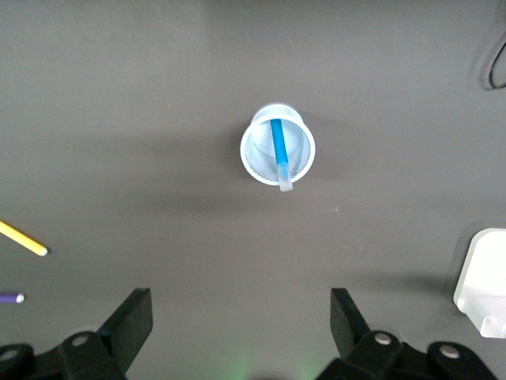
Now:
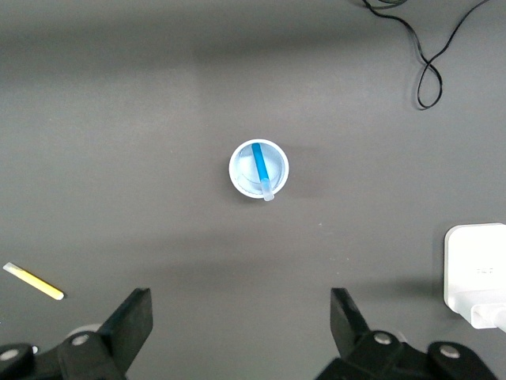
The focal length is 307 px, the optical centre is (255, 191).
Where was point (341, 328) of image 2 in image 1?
on the gripper
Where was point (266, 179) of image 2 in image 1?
[284, 163]
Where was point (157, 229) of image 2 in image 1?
[150, 195]
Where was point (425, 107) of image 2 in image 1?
[494, 87]
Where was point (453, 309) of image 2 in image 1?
[460, 309]
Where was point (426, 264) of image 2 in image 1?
[444, 263]
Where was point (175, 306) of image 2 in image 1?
[166, 275]
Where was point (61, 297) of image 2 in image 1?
[44, 253]
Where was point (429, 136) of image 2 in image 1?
[488, 123]
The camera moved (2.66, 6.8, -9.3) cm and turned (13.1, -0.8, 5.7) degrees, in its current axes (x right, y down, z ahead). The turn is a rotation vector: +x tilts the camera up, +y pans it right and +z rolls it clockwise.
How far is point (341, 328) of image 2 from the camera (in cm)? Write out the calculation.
Same point in image 1: it moves with the camera, so can't triangulate
Depth by eye ≈ 12.8 cm
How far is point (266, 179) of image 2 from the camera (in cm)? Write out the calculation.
Same point in image 1: (284, 163)
Lens distortion: small
With the camera's turn undone = (284, 163) rotated by (-13.1, 0.8, -5.7) degrees = (289, 230)
Shift in y = 230 − 179 = 51 px
Pixels from centre = 230 − 191 = 39 px
Depth = (focal length × move down − pixels from centre × move ahead) ÷ shift = (307 × 6.8 − 39 × (-9.3)) ÷ 51 = (2087.6 − (-362.7)) ÷ 51 = 2450.3 ÷ 51 = 48.0 cm
